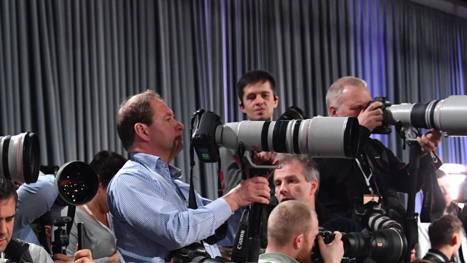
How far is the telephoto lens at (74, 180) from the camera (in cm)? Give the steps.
Edge pixels: (77, 160), (77, 206)
Real size ≈ 12.7 cm
Apparent size = 206 − 160 = 46 px
Focal length ≈ 1780 px
Distance = focal length × real size ÷ apparent size = 1780 × 12.7 ÷ 46 = 491.4 cm
